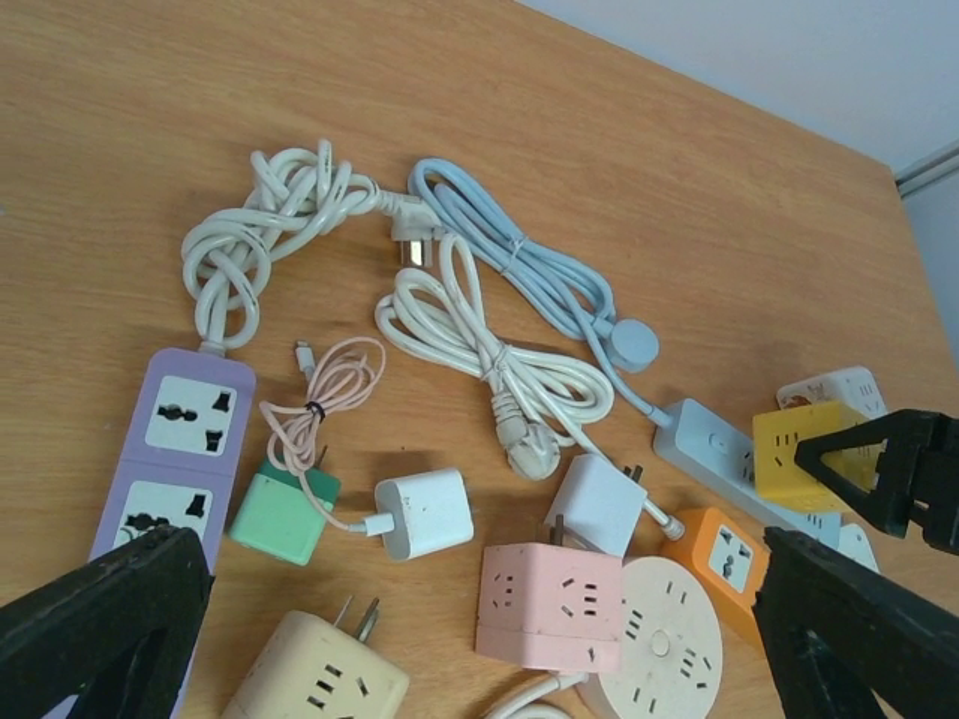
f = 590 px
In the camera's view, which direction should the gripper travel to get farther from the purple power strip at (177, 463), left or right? Right.
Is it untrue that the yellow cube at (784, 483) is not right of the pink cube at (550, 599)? Yes.
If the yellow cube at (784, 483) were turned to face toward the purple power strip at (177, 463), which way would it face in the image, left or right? Left.
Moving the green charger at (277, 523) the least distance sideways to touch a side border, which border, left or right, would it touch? Left.
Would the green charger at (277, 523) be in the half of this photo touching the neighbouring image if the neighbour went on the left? Yes.
